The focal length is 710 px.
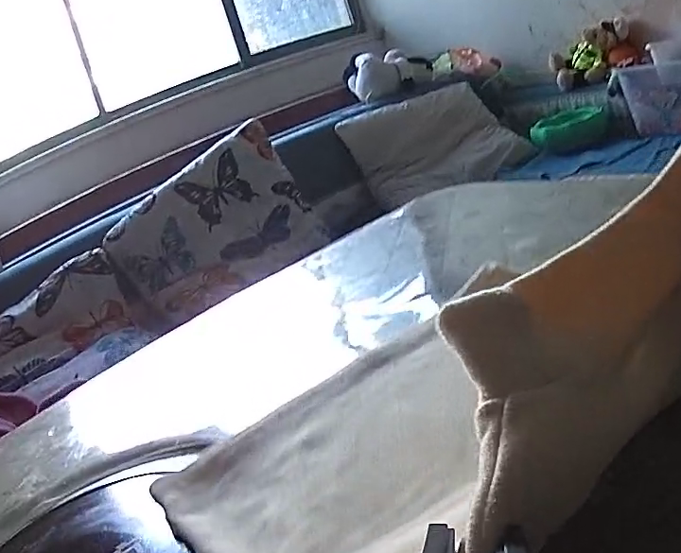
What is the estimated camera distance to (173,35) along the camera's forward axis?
114.20 inches

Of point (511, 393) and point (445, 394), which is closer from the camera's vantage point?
point (511, 393)

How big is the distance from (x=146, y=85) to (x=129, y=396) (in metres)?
2.55

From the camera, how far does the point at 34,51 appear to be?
8.420ft

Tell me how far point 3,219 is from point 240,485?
2437mm

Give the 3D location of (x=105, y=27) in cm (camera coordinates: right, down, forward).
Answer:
(-101.8, -105.7, 272.4)

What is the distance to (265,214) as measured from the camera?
2084 mm

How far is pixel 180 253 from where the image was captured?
195.6cm

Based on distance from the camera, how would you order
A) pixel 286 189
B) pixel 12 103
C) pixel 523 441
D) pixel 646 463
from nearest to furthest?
1. pixel 523 441
2. pixel 646 463
3. pixel 286 189
4. pixel 12 103

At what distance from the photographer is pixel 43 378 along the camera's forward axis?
164.0 cm

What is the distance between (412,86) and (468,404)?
2.38 meters

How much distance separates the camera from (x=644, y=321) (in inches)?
7.70

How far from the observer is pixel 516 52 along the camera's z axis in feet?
8.89

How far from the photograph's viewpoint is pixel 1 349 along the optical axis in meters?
1.68

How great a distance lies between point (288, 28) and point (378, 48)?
457 mm

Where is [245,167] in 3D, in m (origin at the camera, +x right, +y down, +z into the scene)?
(-0.291, -0.328, 2.091)

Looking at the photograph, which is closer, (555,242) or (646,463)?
(646,463)

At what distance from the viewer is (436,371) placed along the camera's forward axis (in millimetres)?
395

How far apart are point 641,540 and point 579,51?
2.44 metres

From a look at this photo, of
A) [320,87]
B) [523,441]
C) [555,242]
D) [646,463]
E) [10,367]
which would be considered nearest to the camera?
[523,441]

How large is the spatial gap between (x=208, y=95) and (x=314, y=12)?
0.75 meters

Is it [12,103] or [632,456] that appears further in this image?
[12,103]

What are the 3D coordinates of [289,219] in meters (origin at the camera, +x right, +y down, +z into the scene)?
(-0.154, -0.171, 2.113)
